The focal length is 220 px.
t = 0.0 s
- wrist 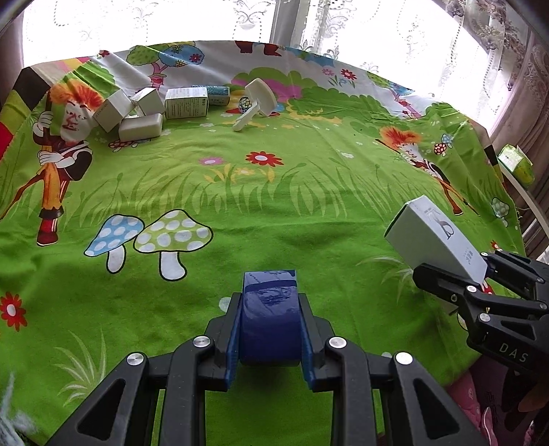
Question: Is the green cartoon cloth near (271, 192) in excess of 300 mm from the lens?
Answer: nope

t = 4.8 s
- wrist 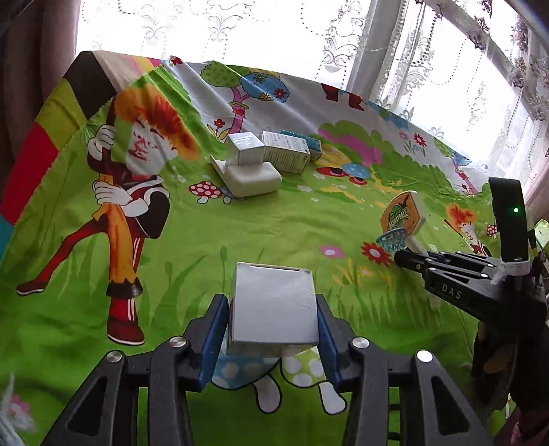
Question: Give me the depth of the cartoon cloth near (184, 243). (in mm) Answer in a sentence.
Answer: The camera is 182 mm from the cartoon cloth near (184, 243).

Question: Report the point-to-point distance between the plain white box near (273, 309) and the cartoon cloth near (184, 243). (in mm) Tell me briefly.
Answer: Estimated: 118 mm.

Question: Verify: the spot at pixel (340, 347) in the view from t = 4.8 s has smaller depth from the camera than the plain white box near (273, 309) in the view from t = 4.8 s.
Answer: yep

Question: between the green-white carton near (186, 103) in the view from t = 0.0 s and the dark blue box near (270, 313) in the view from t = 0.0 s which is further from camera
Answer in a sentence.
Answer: I'd go with the green-white carton.

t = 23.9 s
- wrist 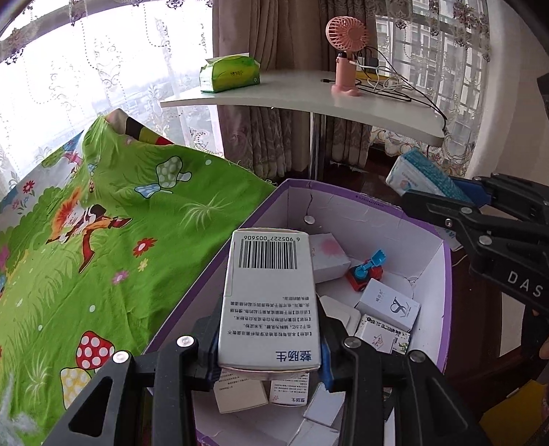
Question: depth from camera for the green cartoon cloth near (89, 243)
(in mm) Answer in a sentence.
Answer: It's roughly 268 mm from the lens.

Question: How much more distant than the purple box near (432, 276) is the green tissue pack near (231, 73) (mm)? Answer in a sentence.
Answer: Depth difference is 208 mm.

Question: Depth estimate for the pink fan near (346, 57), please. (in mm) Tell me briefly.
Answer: Looks like 357 mm.

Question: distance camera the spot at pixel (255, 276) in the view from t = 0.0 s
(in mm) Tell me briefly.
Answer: Roughly 112 mm from the viewpoint.

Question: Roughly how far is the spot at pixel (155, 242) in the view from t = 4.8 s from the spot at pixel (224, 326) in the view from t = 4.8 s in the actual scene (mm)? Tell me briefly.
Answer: Approximately 116 mm.

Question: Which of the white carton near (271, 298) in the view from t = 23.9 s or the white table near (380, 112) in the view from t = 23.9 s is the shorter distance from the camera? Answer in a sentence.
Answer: The nearer one is the white carton.

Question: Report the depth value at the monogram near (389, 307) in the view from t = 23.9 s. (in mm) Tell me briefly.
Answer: Estimated at 249 mm.

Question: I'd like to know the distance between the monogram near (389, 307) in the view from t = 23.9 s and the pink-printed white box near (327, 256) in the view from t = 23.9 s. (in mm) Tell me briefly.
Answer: About 113 mm apart.

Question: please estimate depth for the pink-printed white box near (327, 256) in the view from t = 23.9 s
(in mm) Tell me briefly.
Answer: Roughly 306 mm.

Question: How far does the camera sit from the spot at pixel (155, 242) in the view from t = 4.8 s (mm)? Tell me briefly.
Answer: Close to 174 mm.

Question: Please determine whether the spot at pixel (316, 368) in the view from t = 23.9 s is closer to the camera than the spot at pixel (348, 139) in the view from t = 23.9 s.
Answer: yep

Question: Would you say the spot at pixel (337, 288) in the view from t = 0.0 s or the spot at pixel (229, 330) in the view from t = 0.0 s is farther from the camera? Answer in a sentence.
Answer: It's the spot at pixel (337, 288) in the view from t = 0.0 s.

